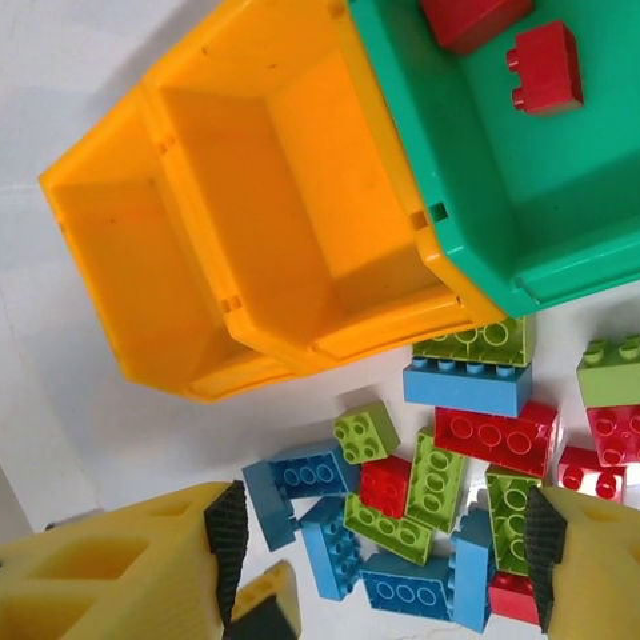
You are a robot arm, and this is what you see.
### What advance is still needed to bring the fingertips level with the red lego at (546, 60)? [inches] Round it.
7 in.

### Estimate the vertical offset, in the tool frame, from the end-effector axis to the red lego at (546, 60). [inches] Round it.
3 in up.

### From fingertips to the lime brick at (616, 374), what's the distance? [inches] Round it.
7 in.

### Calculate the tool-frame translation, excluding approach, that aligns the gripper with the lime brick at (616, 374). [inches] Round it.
4 in to the right, then 2 in down.

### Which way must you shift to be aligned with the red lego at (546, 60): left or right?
Right.

